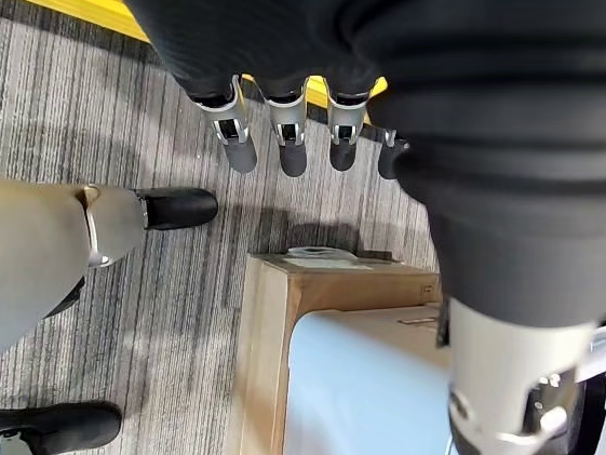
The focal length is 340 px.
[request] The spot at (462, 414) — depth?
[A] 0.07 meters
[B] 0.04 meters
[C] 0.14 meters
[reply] [A] 0.07 meters
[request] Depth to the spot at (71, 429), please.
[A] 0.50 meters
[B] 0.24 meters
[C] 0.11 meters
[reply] [A] 0.50 meters
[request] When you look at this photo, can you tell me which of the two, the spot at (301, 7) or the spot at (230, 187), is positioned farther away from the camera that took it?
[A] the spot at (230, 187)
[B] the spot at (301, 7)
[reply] [A] the spot at (230, 187)
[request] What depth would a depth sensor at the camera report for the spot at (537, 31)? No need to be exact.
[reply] 0.04 meters
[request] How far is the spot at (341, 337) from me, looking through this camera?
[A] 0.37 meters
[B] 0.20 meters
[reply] [A] 0.37 meters
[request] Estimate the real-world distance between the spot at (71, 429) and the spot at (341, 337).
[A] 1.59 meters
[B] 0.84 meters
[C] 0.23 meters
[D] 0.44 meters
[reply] [D] 0.44 meters
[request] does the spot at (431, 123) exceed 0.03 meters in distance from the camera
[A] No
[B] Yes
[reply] [B] Yes
